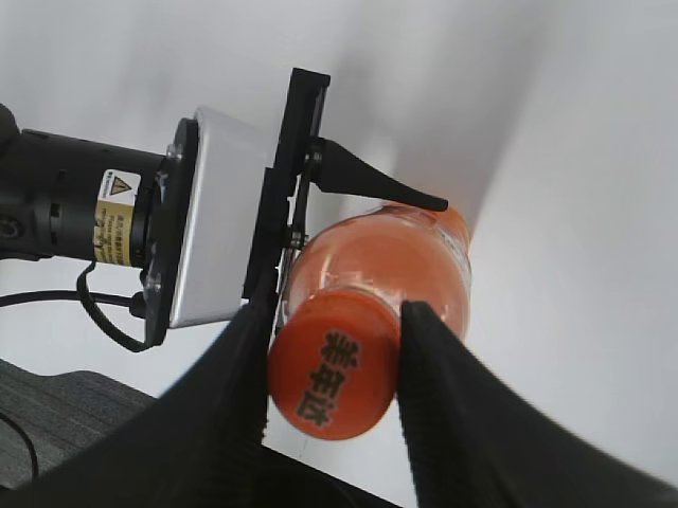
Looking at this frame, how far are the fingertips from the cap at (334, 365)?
The separation between the fingertips and the cap at (334, 365) measures 11 millimetres.
